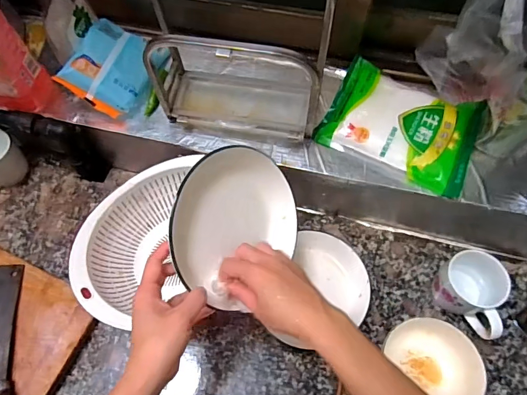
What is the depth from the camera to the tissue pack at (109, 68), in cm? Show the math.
Edges: (72, 53), (153, 108)
Physical span parallel to the image plane ≈ 15.2 cm
Apparent span = √((153 - 72)² + (108 - 53)²) = 98 px
Focal length ≈ 410 px
Distance from the camera = focal length × physical span / apparent span = 410 × 15.2 / 98 = 63.6 cm
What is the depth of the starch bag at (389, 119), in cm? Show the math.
Edges: (332, 100), (472, 153)
Physical span parallel to the image plane ≈ 21.6 cm
Apparent span = √((472 - 332)² + (153 - 100)²) = 150 px
Distance from the camera = focal length × physical span / apparent span = 410 × 21.6 / 150 = 59.0 cm
